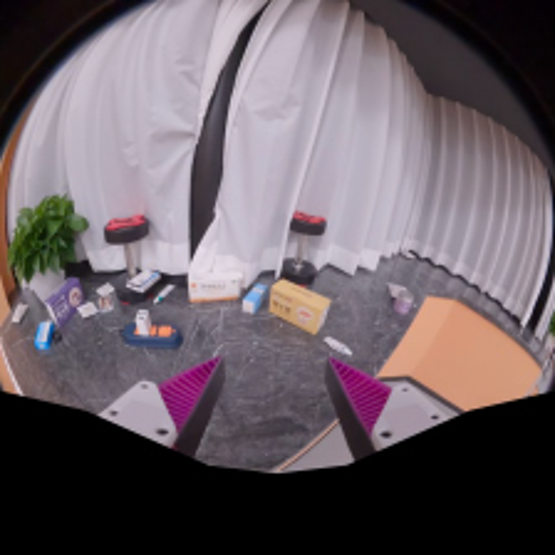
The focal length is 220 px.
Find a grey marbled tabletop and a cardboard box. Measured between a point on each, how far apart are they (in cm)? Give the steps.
Grey marbled tabletop: pixel (273, 348), depth ≈ 56.6 cm
Cardboard box: pixel (301, 305), depth ≈ 62.2 cm
Offset in the image plane ≈ 13.4 cm
Depth offset = 62.2 − 56.6 = 5.6 cm
Total distance = √(offset in the image plane² + depth offset²) = √(13.4² + 5.6²) = 14.5 cm
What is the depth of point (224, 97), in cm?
46.2
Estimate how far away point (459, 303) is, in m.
1.037
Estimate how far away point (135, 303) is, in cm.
61.4
